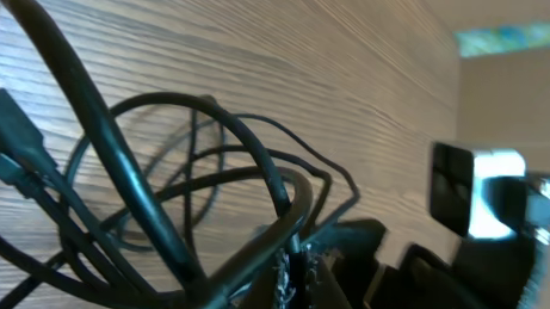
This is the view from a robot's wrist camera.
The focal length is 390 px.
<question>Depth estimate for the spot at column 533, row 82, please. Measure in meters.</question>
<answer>That's 0.775 m.</answer>
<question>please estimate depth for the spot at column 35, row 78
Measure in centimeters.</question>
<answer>About 26.2 cm from the camera.</answer>
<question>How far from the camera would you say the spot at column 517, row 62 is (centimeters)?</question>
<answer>80.4 cm.</answer>
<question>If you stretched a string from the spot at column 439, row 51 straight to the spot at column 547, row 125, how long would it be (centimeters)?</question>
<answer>About 26.3 cm, straight-line.</answer>
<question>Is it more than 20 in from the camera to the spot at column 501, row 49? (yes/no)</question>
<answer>yes</answer>
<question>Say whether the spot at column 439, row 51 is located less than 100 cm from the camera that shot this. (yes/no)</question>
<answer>yes</answer>
